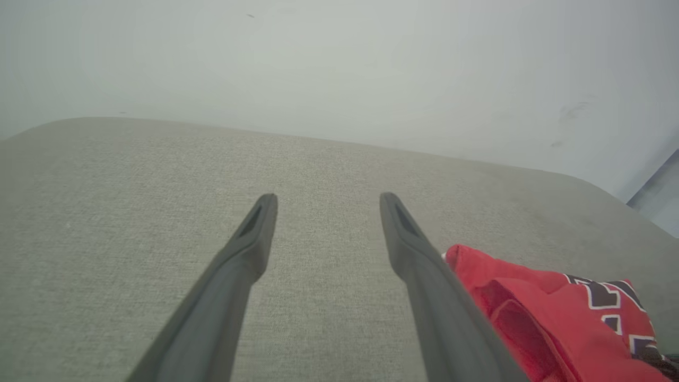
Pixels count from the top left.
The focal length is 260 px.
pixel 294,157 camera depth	37.3cm.
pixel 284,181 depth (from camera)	31.0cm.
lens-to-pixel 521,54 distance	57.9cm.
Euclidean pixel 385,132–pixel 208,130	40.7cm.
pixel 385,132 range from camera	65.1cm.
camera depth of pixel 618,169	81.5cm.
